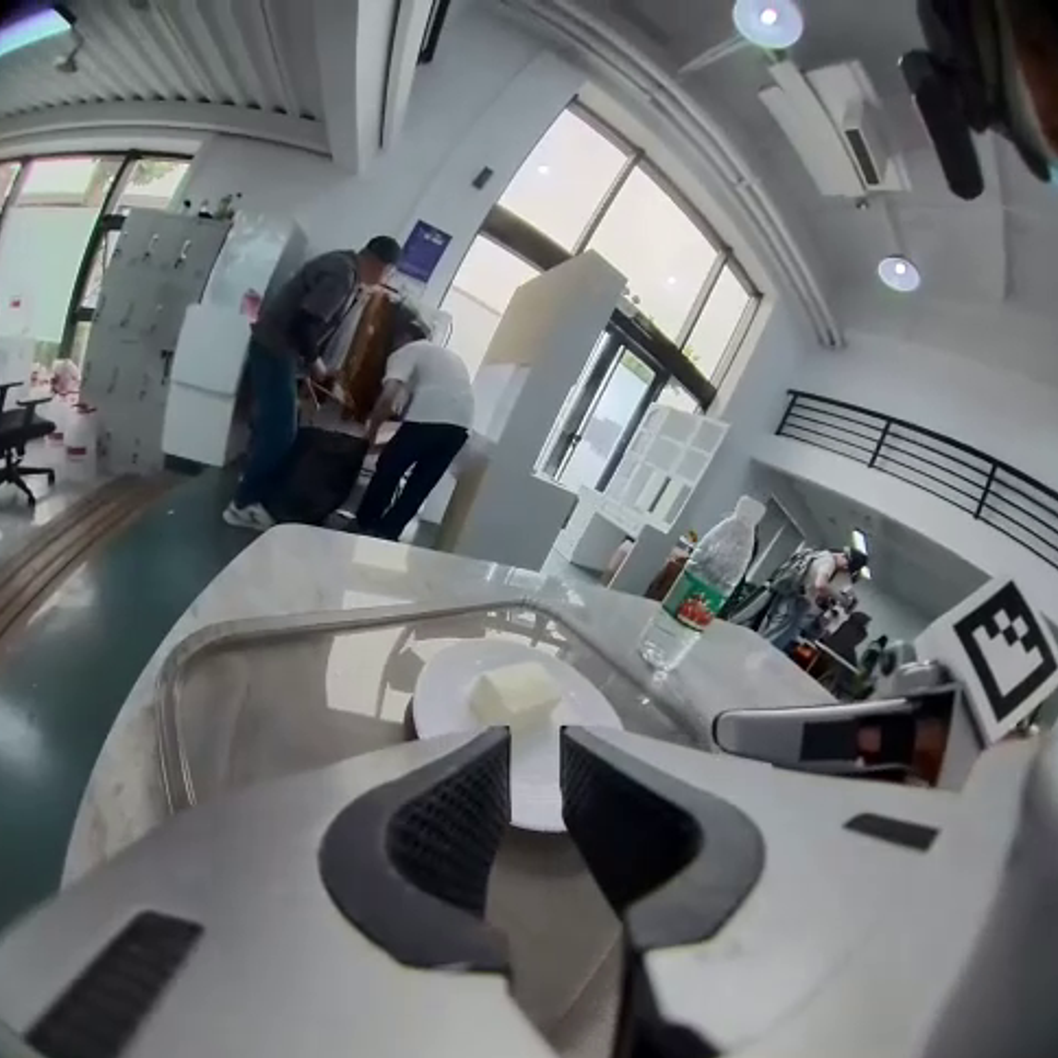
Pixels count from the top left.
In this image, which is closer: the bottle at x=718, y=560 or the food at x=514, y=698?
the food
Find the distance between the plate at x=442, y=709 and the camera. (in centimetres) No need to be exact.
19 cm
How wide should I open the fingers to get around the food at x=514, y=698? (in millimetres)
58 mm
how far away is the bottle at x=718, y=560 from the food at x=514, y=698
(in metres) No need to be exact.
0.29 m
